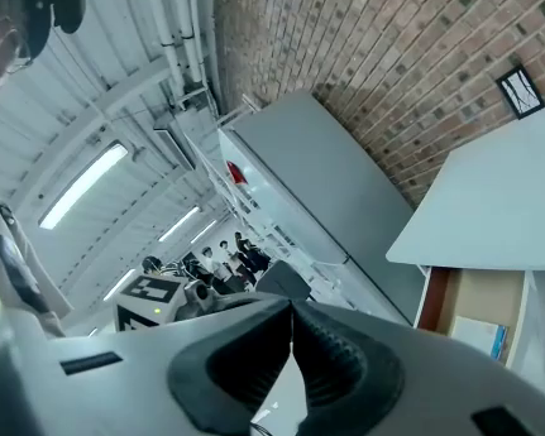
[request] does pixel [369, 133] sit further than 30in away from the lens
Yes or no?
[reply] yes
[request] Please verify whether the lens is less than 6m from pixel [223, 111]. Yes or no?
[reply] yes
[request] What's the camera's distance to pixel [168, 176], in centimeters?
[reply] 320.6cm
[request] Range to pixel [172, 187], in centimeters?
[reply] 370.9cm
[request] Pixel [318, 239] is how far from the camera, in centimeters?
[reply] 86.8cm
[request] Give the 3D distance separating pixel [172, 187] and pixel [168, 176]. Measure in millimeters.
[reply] 550mm
